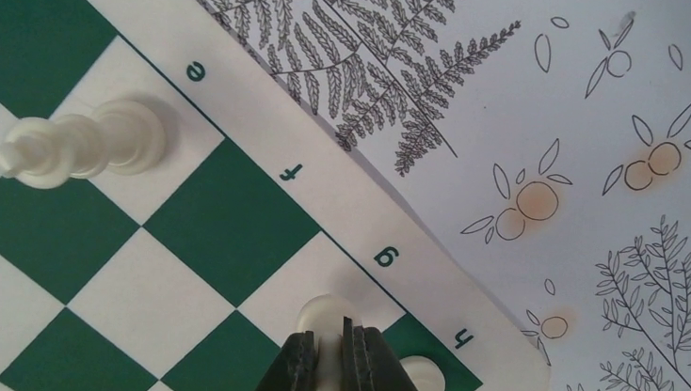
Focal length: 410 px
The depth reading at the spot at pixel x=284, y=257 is 11.8 cm.
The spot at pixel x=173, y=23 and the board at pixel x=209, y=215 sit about 5.1 cm from each other.
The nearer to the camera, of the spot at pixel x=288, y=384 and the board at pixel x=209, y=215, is the spot at pixel x=288, y=384.
